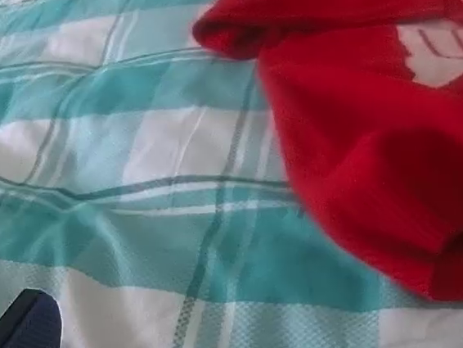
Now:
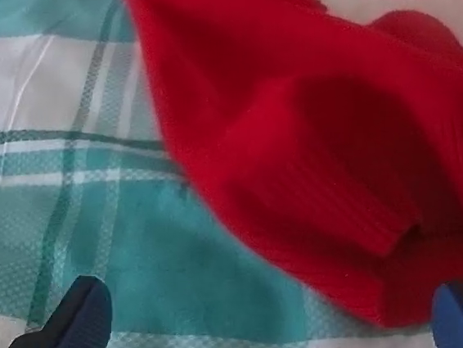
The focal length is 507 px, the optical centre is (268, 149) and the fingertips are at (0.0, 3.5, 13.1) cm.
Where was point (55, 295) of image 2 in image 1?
[207, 281]
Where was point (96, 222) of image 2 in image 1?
[238, 235]
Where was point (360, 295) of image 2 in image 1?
[420, 279]
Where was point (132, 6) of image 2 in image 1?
[265, 82]
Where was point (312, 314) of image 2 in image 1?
[384, 292]
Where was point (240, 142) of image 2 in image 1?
[339, 180]
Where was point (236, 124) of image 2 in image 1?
[339, 167]
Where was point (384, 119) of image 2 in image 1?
[446, 157]
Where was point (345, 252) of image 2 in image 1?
[409, 249]
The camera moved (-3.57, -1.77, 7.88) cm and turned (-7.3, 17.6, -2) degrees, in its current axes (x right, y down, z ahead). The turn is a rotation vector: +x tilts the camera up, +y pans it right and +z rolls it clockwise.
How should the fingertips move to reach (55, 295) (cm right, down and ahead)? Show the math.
Match in image 1: (207, 281)
Lens distortion: too large to triangulate
Depth by eye ≈ 16.3 cm
Right of the camera ≈ -7.5 cm
Down from the camera ≈ 5.1 cm
From the fingertips = (right, down, depth) - fingertips = (-7.5, 5.1, 16.3) - (0.0, 3.5, 13.1) = (-7.5, 1.6, 3.2) cm
Between the fingers? no
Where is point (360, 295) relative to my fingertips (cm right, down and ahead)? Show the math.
Match in image 1: (420, 279)
Lens distortion: large, but it mostly cancels out here
Without the rotation = (420, 279) rotated by (7.3, -17.6, 2) degrees = (255, 210)
Disparity in x = 255 - 360 = -105 px
Pixels from centre = 255 - 268 = -13 px
Depth = (focal length · move right - pixels from centre · move ahead) / disparity = (507 · (-3.57) - (-13) · 7.88) / (-105) = (-1809.99 - (-102.44)) / (-105) = -1707.55 / (-105) = 16.3 cm
Right of the camera ≈ 3.1 cm
Down from the camera ≈ 4.9 cm
From the fingertips = (right, down, depth) - fingertips = (3.1, 4.9, 16.3) - (0.0, 3.5, 13.1) = (3.1, 1.4, 3.2) cm
Between the fingers? no
